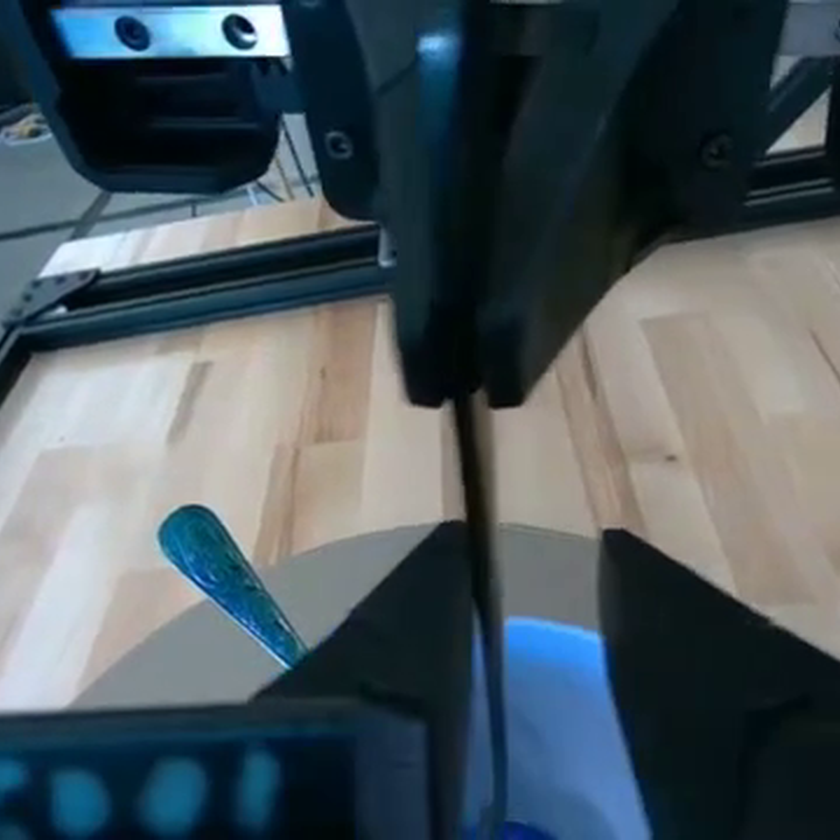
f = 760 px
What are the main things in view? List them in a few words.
Black gripper parts, utensil handle, grey round mat, wooden tabletop, black frame

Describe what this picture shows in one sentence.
Black robotic gripper parts hold a thin, dark object above a wooden table, where a utensil with a patterned handle rests near a pale blue-white item on a rounded grey surface.

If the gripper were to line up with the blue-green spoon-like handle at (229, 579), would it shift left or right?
left

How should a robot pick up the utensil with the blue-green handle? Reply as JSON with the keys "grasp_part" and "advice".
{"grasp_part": "handle", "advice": "Close the gripper gently across the handle and lift slowly, without bumping nearby items."}

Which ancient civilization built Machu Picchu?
The Inca

